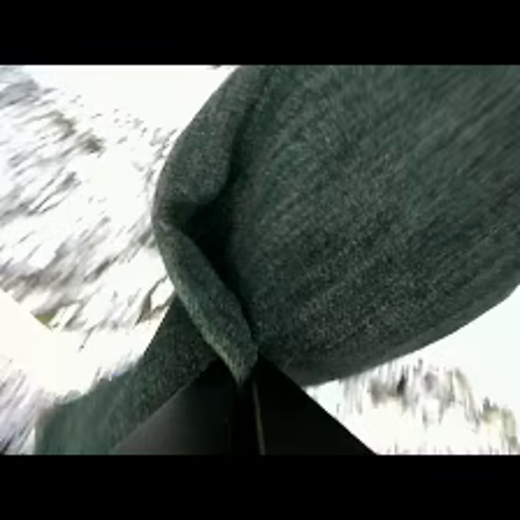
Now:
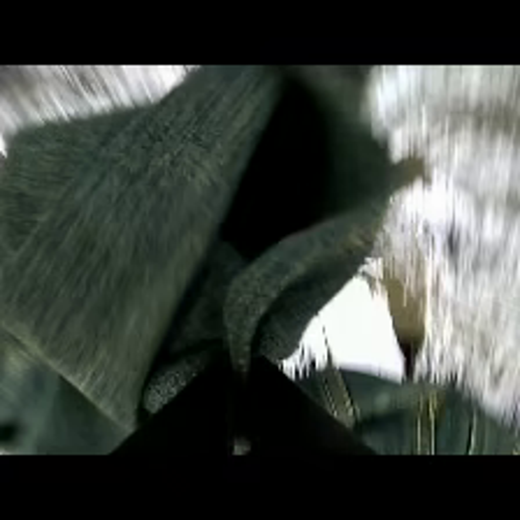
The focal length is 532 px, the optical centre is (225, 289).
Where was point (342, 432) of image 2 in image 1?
on the gripper
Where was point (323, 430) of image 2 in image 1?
on the gripper
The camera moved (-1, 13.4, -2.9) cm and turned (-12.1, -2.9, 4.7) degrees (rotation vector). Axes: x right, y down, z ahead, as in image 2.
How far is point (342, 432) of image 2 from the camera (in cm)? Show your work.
Match in image 1: it moves with the camera, so can't triangulate
Depth by eye ≈ 10.6 cm
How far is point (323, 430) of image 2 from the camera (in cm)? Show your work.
Match in image 1: it moves with the camera, so can't triangulate
Depth by eye ≈ 10.9 cm
